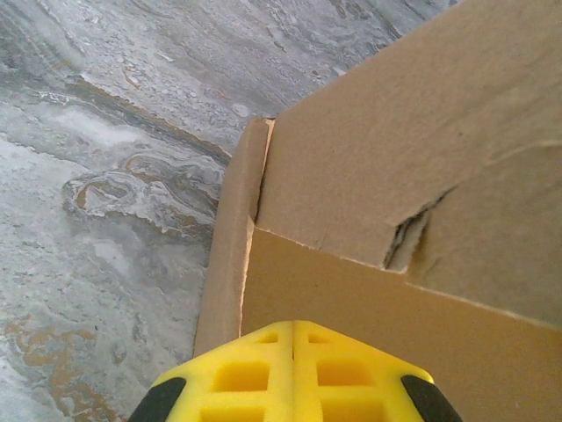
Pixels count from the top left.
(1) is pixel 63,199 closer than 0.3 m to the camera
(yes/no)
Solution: Yes
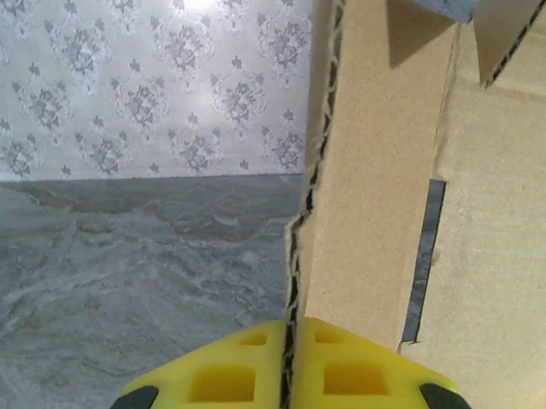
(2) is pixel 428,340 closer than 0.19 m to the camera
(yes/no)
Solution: Yes
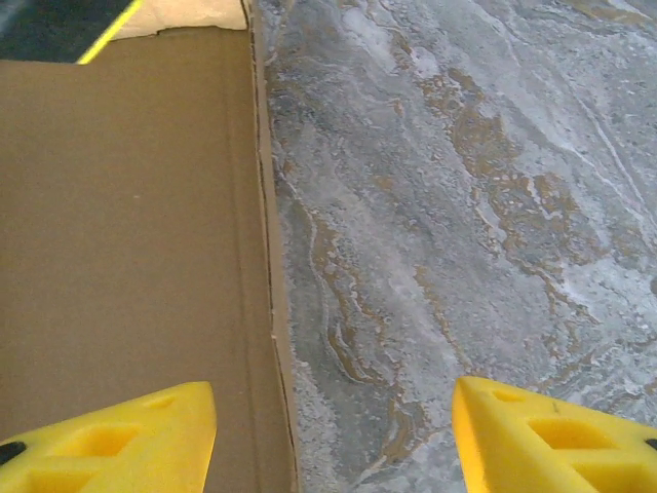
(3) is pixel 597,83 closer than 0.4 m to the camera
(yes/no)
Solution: Yes
